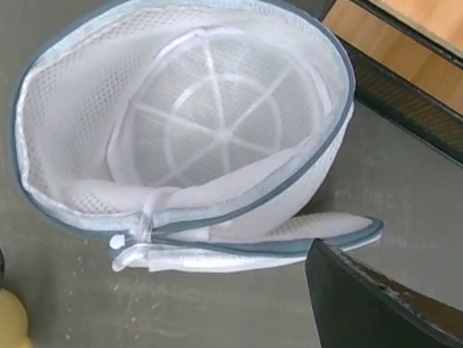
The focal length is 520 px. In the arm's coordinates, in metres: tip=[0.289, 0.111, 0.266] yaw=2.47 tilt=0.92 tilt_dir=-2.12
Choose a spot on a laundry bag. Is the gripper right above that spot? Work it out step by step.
Laundry bag: at (180, 123)
Spot straight below the gripper: (192, 231)
Gap right in the picture: about -0.025 m
Gap up in the picture: about 0.075 m
Picture right, in the arm's axes = (cos(yaw), sin(yaw)) = (cos(2.47), sin(2.47)) = (-0.783, 0.622)
Picture up, in the arm's axes = (-sin(yaw), cos(yaw)) = (-0.622, -0.783)
Move = gap right * picture right + gap up * picture up = -0.025 * (-0.783, 0.622) + 0.075 * (-0.622, -0.783) = (-0.027, -0.074) m
New position = tip + move = (0.289, 0.111) + (-0.027, -0.074) = (0.262, 0.037) m
Length of the move = sqrt((-0.027)^2 + (-0.074)^2) = 0.079 m
Lined up (within 0.02 m)? 0.079 >= 0.02, so no
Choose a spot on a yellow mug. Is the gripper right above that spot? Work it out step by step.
Yellow mug: at (9, 346)
Spot straight below the gripper: (192, 231)
Gap right in the picture: about -0.144 m
Gap up in the picture: about -0.090 m
Picture right, in the arm's axes = (cos(yaw), sin(yaw)) = (cos(2.47), sin(2.47)) = (-0.783, 0.622)
Picture up, in the arm's axes = (-sin(yaw), cos(yaw)) = (-0.622, -0.783)
Move = gap right * picture right + gap up * picture up = -0.144 * (-0.783, 0.622) + (-0.090) * (-0.622, -0.783) = (0.169, -0.019) m
New position = tip + move = (0.289, 0.111) + (0.169, -0.019) = (0.458, 0.092) m
Length of the move = sqrt(0.169^2 + (-0.019)^2) = 0.170 m
Lined up (within 0.02 m)? 0.170 >= 0.02, so no
